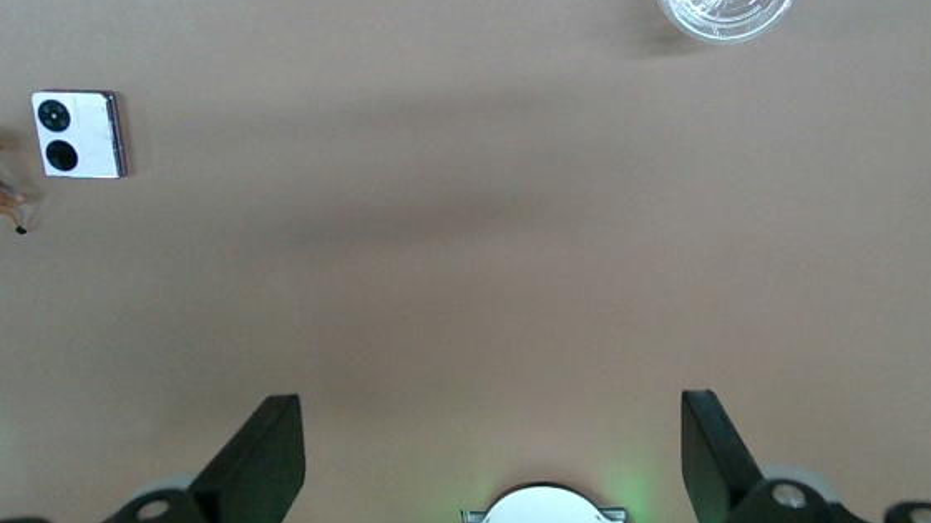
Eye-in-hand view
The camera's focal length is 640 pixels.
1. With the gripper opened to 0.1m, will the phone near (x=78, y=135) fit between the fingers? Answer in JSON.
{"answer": true}
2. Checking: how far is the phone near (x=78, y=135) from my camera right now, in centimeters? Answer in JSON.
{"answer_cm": 61.6}
